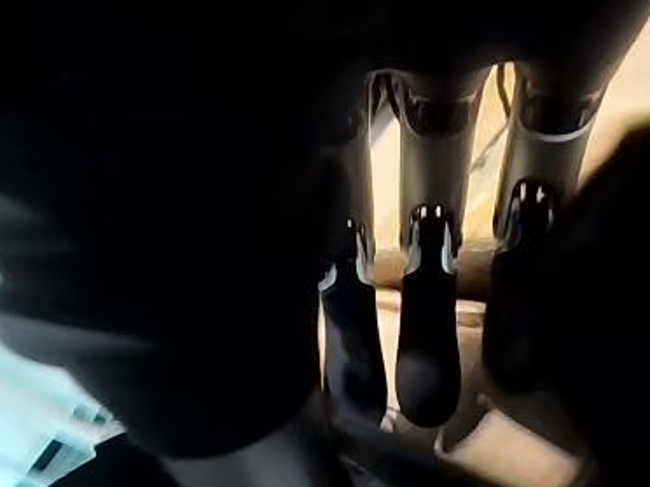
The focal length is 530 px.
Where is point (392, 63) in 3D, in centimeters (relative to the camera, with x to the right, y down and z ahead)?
(1.0, -2.5, 7.8)

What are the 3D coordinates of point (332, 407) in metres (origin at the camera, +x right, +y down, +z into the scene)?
(0.001, 0.033, 0.103)

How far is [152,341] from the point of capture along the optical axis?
62 millimetres

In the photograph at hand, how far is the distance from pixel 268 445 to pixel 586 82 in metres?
0.075

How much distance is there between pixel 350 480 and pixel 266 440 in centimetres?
3.4

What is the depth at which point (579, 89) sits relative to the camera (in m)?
0.087

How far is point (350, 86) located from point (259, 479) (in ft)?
0.186

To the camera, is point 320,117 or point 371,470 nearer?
point 320,117

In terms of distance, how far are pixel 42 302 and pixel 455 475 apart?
78 mm

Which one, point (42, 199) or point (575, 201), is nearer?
point (42, 199)

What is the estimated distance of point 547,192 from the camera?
0.345 ft

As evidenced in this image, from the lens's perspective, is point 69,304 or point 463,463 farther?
point 463,463

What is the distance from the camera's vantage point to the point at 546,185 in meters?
0.105

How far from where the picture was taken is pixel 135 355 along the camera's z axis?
0.063 metres

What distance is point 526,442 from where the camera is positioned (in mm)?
103

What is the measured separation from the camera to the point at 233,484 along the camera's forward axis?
7.7 centimetres

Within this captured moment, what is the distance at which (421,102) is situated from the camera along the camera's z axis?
99 millimetres

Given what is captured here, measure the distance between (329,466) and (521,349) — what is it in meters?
0.048

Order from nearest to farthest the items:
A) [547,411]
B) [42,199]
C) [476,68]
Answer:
[42,199] < [476,68] < [547,411]

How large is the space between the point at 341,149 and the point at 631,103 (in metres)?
0.140

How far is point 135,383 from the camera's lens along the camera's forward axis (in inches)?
2.58

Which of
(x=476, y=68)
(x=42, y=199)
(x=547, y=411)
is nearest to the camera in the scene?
(x=42, y=199)

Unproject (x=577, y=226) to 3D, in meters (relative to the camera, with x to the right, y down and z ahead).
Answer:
(0.062, -0.005, 0.127)
